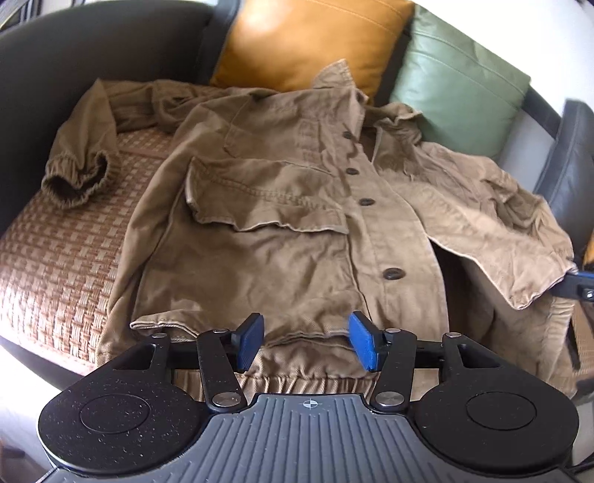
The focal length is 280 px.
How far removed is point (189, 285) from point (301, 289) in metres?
0.089

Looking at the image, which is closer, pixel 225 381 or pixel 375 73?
pixel 225 381

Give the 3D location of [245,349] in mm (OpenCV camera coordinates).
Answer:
(-24, 36, 96)

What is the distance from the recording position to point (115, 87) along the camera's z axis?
0.947 feet

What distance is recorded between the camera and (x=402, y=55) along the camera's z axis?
0.557m

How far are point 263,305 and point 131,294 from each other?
0.319 feet

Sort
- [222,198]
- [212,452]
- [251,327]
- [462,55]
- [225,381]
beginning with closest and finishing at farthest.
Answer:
[212,452]
[225,381]
[251,327]
[222,198]
[462,55]

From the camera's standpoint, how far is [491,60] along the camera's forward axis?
0.480 meters

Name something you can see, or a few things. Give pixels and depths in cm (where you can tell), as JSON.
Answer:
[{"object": "woven mat", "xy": [56, 260]}, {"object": "orange cushion", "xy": [308, 41], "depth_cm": 49.6}, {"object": "green cushion", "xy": [457, 82], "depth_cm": 52.5}, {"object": "brown button-up jacket", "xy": [290, 208], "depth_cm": 26.7}, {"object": "dark curved armrest", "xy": [74, 56]}]

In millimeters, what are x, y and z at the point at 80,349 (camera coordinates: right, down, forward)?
(-154, 65, 130)

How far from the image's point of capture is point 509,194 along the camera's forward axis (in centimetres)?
44.1

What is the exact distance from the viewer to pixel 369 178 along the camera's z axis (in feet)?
1.230

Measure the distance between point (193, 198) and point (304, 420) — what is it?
202mm

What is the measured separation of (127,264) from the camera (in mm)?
155

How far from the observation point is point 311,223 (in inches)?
10.30

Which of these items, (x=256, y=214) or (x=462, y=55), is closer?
(x=256, y=214)

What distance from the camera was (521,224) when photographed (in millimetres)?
511

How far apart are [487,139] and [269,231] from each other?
696 millimetres
